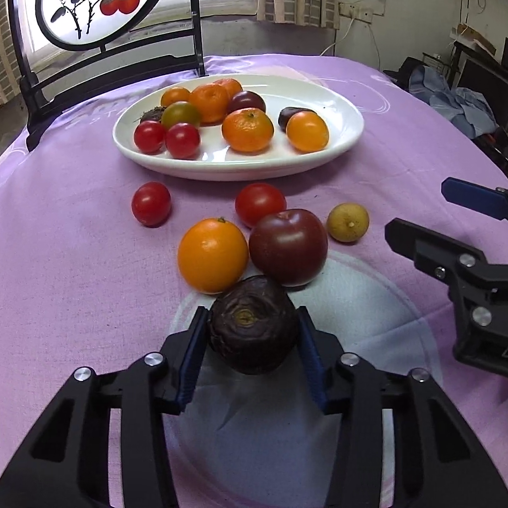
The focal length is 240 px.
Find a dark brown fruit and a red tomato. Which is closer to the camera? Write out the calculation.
Dark brown fruit: pixel (253, 324), depth: about 10.3 cm
Red tomato: pixel (257, 200), depth: about 14.1 cm
Depths: 10.3 < 14.1
Answer: dark brown fruit
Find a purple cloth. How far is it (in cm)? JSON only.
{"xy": [52, 281], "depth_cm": 13.5}
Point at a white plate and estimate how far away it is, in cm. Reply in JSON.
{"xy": [215, 163], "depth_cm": 14.0}
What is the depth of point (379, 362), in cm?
10.9
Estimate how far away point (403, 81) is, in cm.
74.0
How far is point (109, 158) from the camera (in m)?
0.214
